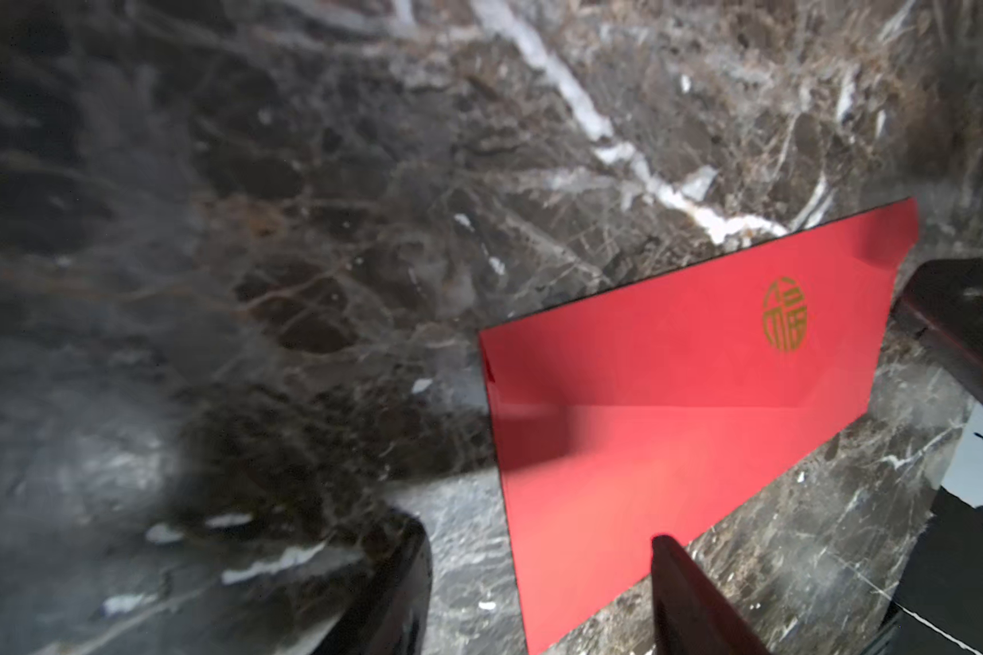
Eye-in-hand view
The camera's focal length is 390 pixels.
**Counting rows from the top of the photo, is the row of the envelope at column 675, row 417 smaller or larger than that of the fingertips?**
smaller

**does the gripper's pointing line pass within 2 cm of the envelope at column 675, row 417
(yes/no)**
no

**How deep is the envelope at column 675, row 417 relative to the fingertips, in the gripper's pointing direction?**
45 mm

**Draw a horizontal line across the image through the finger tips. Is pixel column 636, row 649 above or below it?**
below

